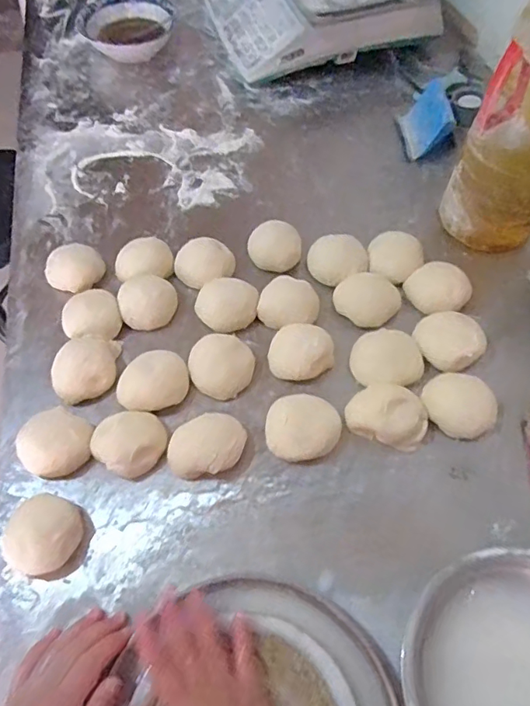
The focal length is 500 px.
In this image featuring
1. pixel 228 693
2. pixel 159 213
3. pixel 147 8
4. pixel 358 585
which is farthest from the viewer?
pixel 147 8

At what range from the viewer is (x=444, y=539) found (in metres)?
0.490

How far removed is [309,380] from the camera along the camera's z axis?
567 mm

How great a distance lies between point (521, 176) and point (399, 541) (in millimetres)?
411

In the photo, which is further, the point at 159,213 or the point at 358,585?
the point at 159,213

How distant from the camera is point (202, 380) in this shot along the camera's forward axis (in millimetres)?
561

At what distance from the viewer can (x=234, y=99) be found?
858 mm

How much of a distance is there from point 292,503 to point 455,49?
0.812 meters

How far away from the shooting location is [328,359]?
22.37 inches

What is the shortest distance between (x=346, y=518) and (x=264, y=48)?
0.773 m

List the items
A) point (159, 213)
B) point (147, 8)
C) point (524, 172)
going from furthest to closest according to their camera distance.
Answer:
point (147, 8) → point (159, 213) → point (524, 172)

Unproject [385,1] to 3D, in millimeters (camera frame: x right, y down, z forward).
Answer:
(196, -573, 837)

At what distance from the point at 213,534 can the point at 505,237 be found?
48.4cm

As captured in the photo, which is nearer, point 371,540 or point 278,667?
point 278,667

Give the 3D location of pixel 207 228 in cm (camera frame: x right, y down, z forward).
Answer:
(-8.1, -17.2, 70.2)

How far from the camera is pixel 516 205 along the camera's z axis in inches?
23.07

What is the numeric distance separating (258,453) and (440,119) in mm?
552

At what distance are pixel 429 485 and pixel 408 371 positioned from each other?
0.122 m

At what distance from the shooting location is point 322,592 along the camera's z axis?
459 mm

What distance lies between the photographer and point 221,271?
0.632m

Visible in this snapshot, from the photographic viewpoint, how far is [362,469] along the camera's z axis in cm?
52.0

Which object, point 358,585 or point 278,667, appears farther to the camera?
point 358,585

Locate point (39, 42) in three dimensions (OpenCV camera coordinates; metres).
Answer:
(-0.424, -0.583, 0.945)
